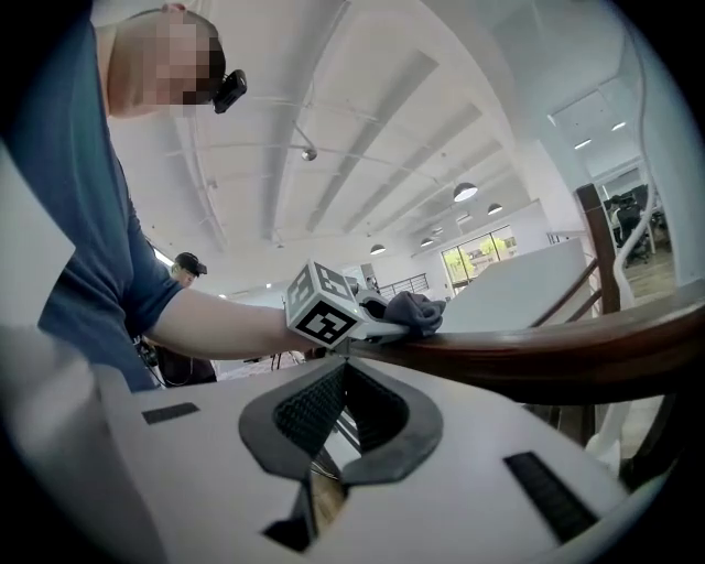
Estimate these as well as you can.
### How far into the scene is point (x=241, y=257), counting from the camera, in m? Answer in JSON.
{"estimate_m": 4.550}

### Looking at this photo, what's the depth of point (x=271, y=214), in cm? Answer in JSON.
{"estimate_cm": 389.3}

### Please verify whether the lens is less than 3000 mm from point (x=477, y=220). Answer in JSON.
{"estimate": false}

